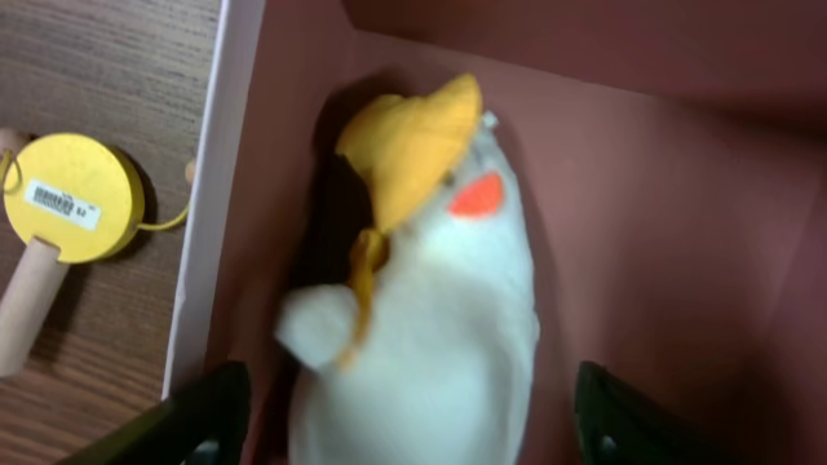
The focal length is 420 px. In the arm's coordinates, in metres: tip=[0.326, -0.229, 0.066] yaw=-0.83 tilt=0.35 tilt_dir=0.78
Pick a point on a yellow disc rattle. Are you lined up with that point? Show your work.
Yellow disc rattle: at (73, 191)
Where the gripper would land: (411, 366)
Gap right in the picture: about -0.133 m
Gap up in the picture: about 0.041 m
Picture right, in the arm's axes = (cos(yaw), sin(yaw)) = (cos(-0.83), sin(-0.83)) = (0.675, -0.738)
Picture up, in the arm's axes = (-sin(yaw), cos(yaw)) = (0.738, 0.675)
Move = gap right * picture right + gap up * picture up = -0.133 * (0.675, -0.738) + 0.041 * (0.738, 0.675) = (-0.060, 0.126) m
Goal = tip + move = (0.326, -0.229) + (-0.060, 0.126) = (0.266, -0.103) m
Length of the move = sqrt((-0.060)^2 + 0.126^2) = 0.140 m
Lined up (within 0.02 m)? 0.140 >= 0.02, so no
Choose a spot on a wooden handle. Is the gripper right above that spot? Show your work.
Wooden handle: at (39, 277)
Where the gripper would land: (411, 366)
Gap right in the picture: about -0.146 m
Gap up in the picture: about 0.008 m
Picture right, in the arm's axes = (cos(yaw), sin(yaw)) = (cos(-0.83), sin(-0.83)) = (0.675, -0.738)
Picture up, in the arm's axes = (-sin(yaw), cos(yaw)) = (0.738, 0.675)
Move = gap right * picture right + gap up * picture up = -0.146 * (0.675, -0.738) + 0.008 * (0.738, 0.675) = (-0.093, 0.113) m
Goal = tip + move = (0.326, -0.229) + (-0.093, 0.113) = (0.233, -0.116) m
Length of the move = sqrt((-0.093)^2 + 0.113^2) = 0.146 m
Lined up (within 0.02 m)? 0.146 >= 0.02, so no
